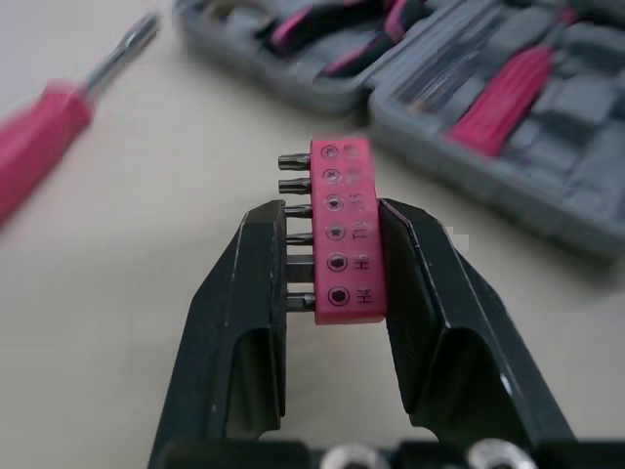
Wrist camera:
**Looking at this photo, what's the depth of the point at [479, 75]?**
7.5 inches.

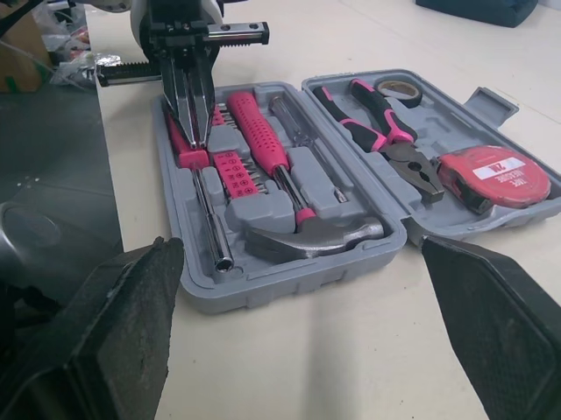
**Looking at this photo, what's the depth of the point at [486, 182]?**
8.4 inches.

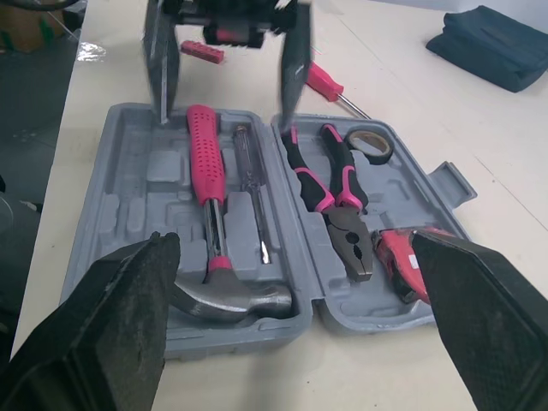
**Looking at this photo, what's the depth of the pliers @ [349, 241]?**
8.8 inches.

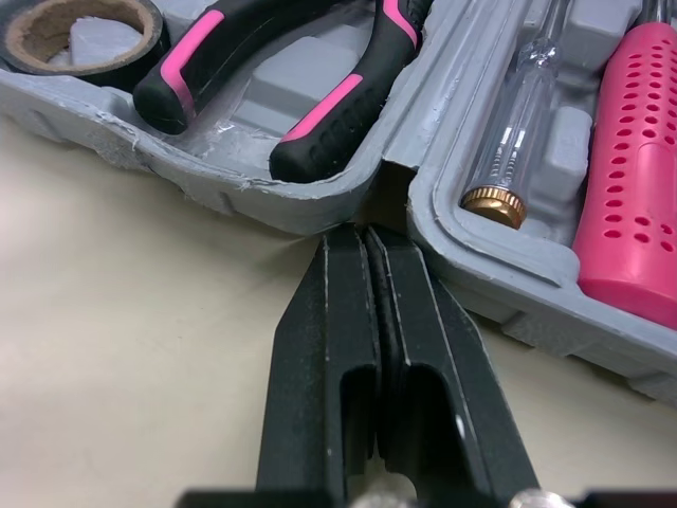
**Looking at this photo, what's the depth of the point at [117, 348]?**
3.4 inches.

